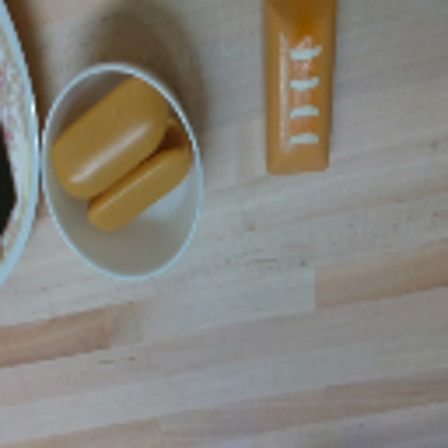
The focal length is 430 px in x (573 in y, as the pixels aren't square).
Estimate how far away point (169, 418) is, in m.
0.449
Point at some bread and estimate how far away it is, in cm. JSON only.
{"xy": [302, 92], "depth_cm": 30.7}
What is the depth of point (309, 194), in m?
0.361
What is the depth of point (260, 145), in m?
0.346
